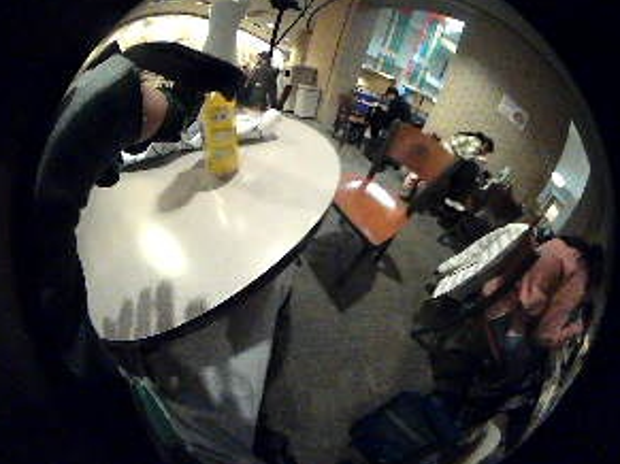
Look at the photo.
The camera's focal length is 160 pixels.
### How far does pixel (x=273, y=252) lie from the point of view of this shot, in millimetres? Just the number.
175

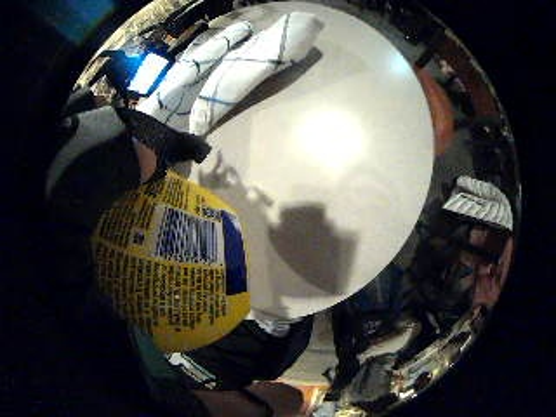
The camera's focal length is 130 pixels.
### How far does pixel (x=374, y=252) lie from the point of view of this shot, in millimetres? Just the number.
122

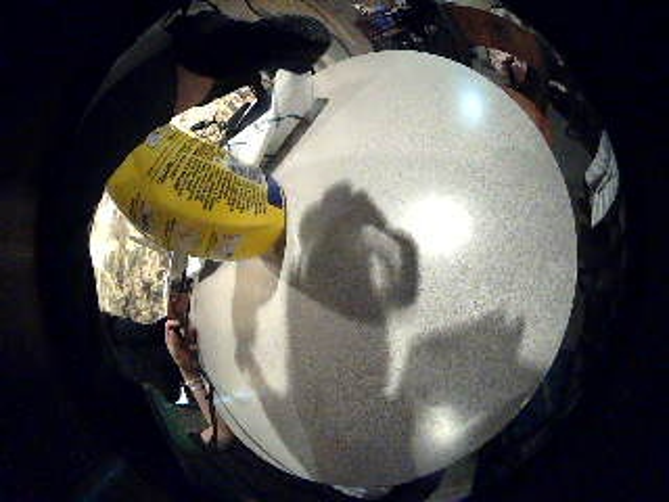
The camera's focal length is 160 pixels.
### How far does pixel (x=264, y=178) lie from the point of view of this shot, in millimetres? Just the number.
105

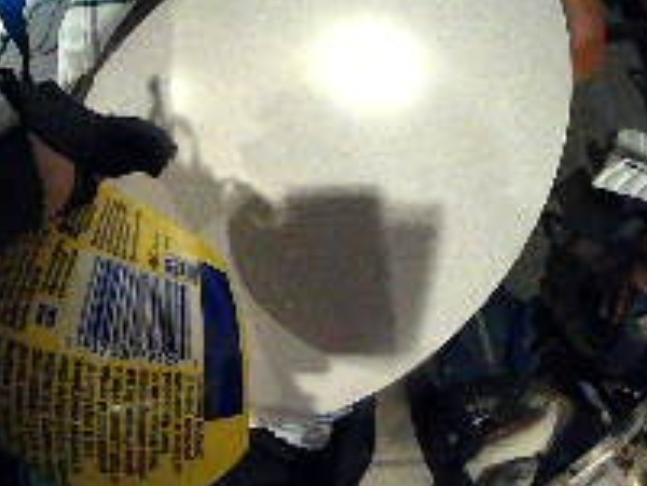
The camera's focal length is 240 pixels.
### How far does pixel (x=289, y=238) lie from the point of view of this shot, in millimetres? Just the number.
122

